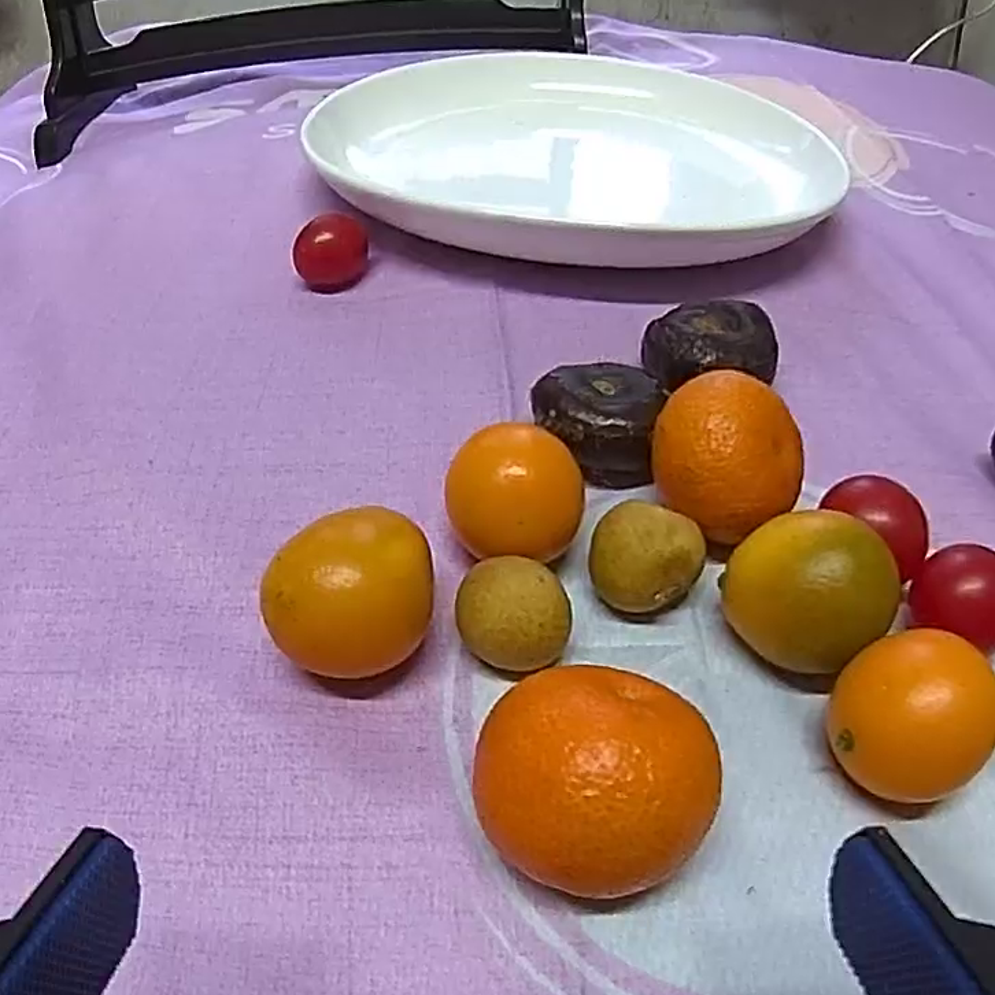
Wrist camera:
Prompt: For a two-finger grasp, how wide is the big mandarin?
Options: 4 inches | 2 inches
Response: 2 inches

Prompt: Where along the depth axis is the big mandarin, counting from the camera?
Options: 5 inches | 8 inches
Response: 5 inches

